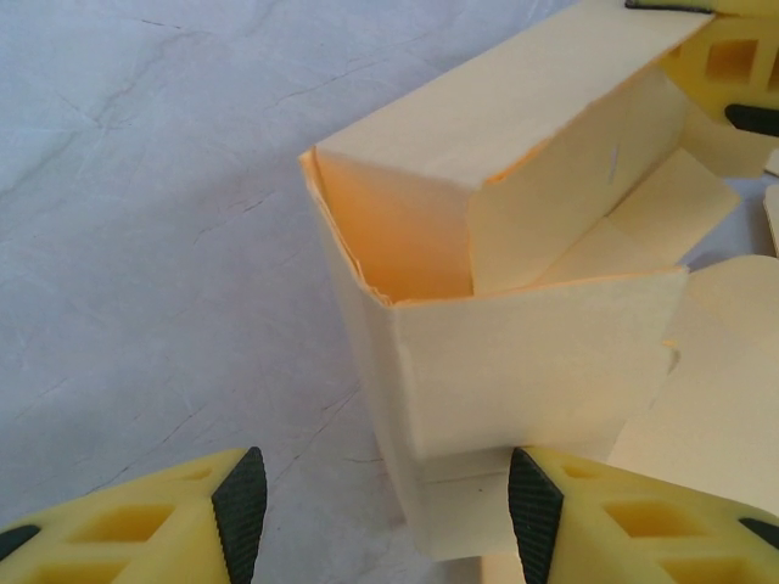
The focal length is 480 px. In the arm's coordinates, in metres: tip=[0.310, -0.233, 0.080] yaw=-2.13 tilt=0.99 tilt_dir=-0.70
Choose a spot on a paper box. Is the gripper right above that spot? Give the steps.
Paper box: pixel (515, 297)
Spot straight below the gripper: (386, 474)
Error right in the picture ≈ 0.009 m
Error up in the picture ≈ 0.016 m
Picture right, in the arm's axes = (cos(yaw), sin(yaw)) = (cos(-2.13), sin(-2.13)) = (-0.531, -0.848)
Picture up, in the arm's axes = (-sin(yaw), cos(yaw)) = (0.848, -0.531)
Move = error right * picture right + error up * picture up = 0.009 * (-0.531, -0.848) + 0.016 * (0.848, -0.531) = (0.009, -0.016) m
New position = tip + move = (0.310, -0.233) + (0.009, -0.016) = (0.319, -0.249) m
Distance to move = sqrt(0.009^2 + (-0.016)^2) = 0.018 m
Lined up (within 0.02 m)? 0.018 < 0.02, so yes
